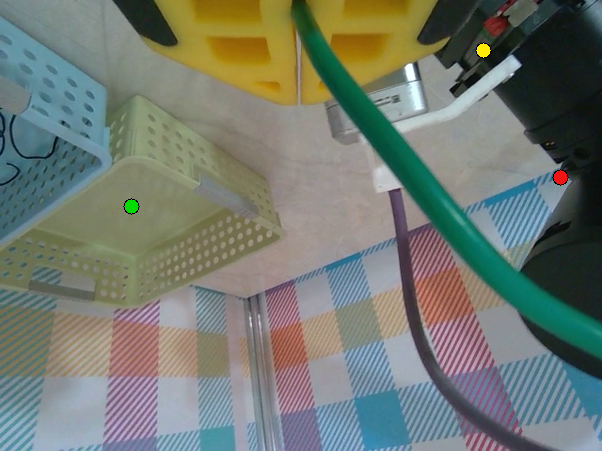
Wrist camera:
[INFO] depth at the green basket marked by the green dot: 45.9 centimeters
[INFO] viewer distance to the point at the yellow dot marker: 15.4 centimeters
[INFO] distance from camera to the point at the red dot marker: 62.8 centimeters
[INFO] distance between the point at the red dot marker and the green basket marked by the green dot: 67.8 centimeters
